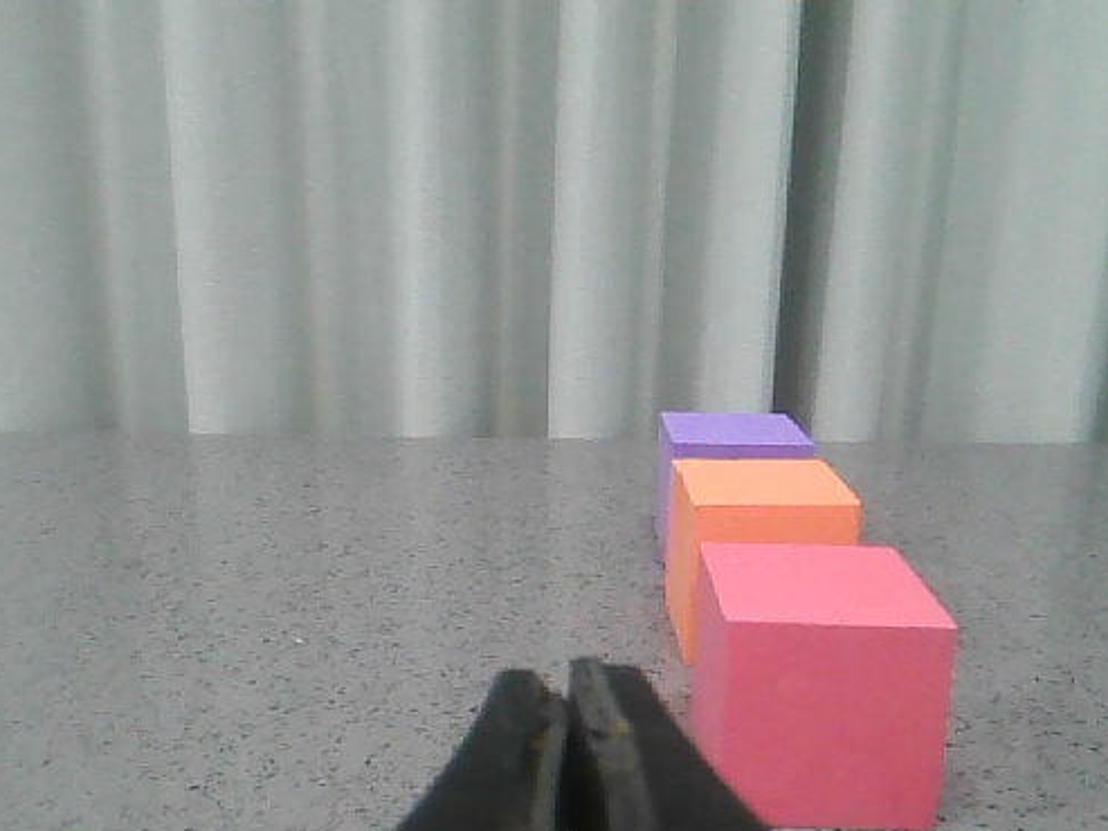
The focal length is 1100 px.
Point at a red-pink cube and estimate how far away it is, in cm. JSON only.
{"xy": [823, 641], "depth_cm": 28.6}
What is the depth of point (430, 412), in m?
0.717
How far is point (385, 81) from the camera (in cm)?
66.9
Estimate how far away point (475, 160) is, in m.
0.693
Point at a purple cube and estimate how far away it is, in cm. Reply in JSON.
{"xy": [724, 436], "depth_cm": 48.4}
